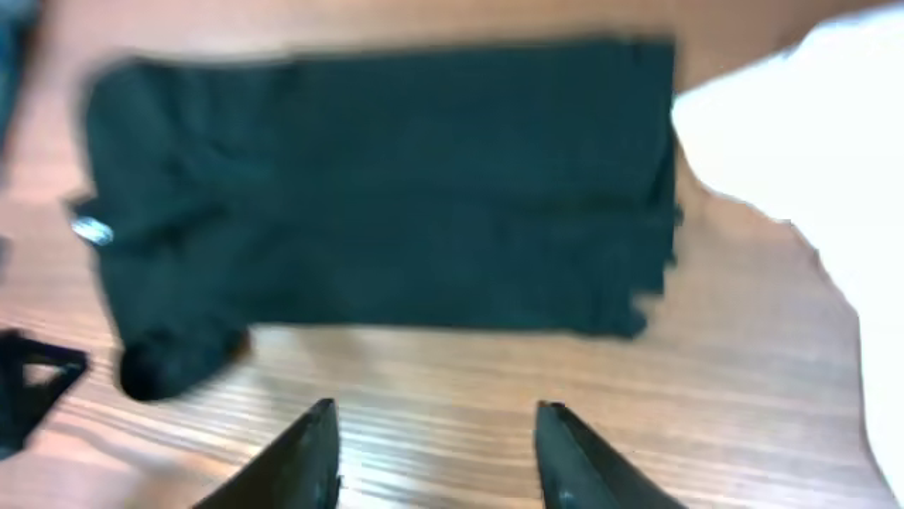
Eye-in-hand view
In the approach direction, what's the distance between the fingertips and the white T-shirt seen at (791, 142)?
0.262 metres
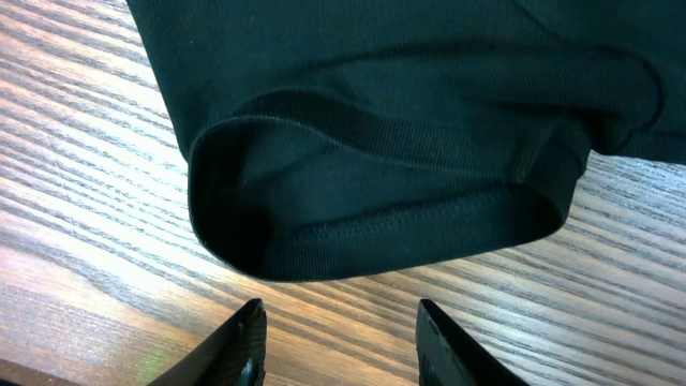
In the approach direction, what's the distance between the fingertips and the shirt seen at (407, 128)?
0.042 metres
